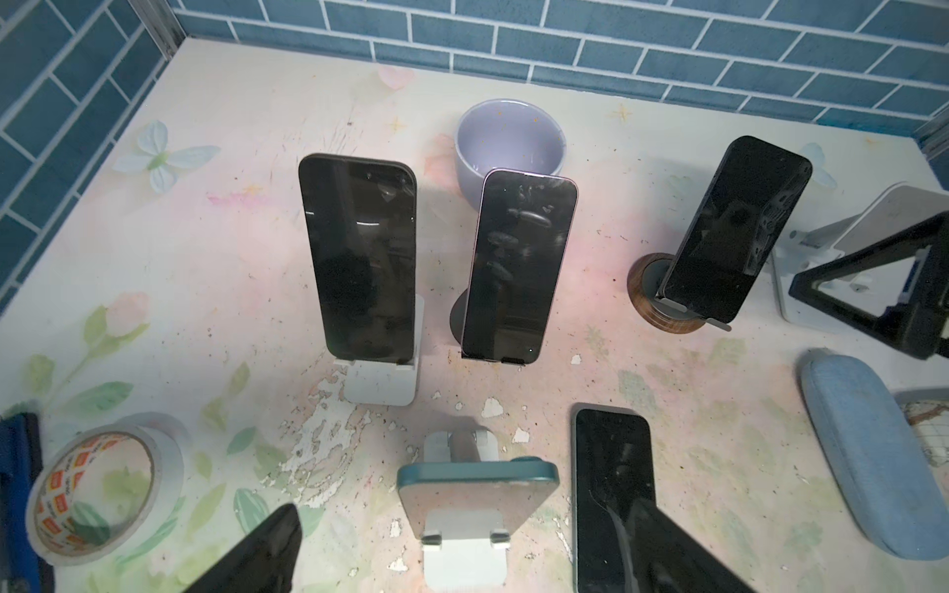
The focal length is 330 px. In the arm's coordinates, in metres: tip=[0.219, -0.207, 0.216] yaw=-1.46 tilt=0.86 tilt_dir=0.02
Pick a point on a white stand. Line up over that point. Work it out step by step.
White stand: at (380, 384)
Going straight down, the gripper lands at: (445, 501)
Error right in the picture ≈ -0.051 m
Error up in the picture ≈ 0.082 m
Picture right, in the arm's axes = (cos(yaw), sin(yaw)) = (cos(-1.46), sin(-1.46)) = (0.111, -0.994)
Picture up, in the arm's axes = (-sin(yaw), cos(yaw)) = (0.994, 0.111)
Move = error right * picture right + error up * picture up = -0.051 * (0.111, -0.994) + 0.082 * (0.994, 0.111) = (0.076, 0.060) m
Goal = tip + move = (0.219, -0.207) + (0.076, 0.060) = (0.295, -0.147) m
Distance to move = sqrt(0.076^2 + 0.060^2) = 0.097 m
Lined up before the move (within 0.02 m)? 0.097 >= 0.02, so no
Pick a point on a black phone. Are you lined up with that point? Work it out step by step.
Black phone: at (357, 192)
Going straight down, the gripper lands at: (445, 501)
Error right in the picture ≈ -0.057 m
Error up in the picture ≈ 0.161 m
Picture right, in the arm's axes = (cos(yaw), sin(yaw)) = (cos(-1.46), sin(-1.46)) = (0.111, -0.994)
Picture up, in the arm's axes = (-sin(yaw), cos(yaw)) = (0.994, 0.111)
Move = error right * picture right + error up * picture up = -0.057 * (0.111, -0.994) + 0.161 * (0.994, 0.111) = (0.154, 0.075) m
Goal = tip + move = (0.219, -0.207) + (0.154, 0.075) = (0.373, -0.132) m
Distance to move = sqrt(0.154^2 + 0.075^2) = 0.171 m
Lined up (within 0.02 m)? 0.171 >= 0.02, so no
